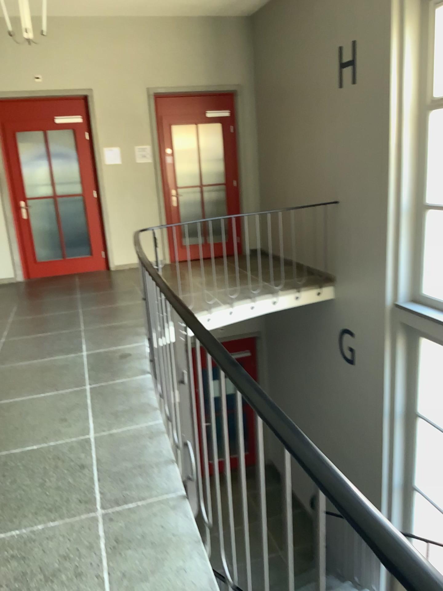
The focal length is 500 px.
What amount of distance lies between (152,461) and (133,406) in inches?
25.0

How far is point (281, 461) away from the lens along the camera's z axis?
3.28 ft

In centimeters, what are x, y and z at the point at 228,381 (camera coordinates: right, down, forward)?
(2, 23, 132)

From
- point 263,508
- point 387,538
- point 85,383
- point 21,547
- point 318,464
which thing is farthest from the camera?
point 85,383

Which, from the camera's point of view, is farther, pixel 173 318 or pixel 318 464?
pixel 173 318

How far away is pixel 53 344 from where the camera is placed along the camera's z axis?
4.25m

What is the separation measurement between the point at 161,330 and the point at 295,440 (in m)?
1.38

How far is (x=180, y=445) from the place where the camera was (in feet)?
7.41

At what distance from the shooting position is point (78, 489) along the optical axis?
2.29m

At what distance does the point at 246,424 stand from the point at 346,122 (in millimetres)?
4410

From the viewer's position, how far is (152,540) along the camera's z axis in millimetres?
1952

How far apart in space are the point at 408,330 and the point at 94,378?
2.88 meters

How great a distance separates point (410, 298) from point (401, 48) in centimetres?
220

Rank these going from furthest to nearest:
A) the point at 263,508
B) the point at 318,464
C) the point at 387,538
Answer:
the point at 263,508 > the point at 318,464 > the point at 387,538

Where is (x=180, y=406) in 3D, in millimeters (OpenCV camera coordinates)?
(-183, 484, 2131)

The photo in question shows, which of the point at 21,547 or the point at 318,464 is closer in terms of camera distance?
the point at 318,464

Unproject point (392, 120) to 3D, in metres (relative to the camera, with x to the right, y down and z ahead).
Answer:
(1.49, -1.53, 4.36)

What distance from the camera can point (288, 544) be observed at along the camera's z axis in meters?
1.03

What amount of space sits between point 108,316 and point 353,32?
3582 millimetres

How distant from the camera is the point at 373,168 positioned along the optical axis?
4648 mm

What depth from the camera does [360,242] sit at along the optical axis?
4953 mm

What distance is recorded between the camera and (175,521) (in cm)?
205
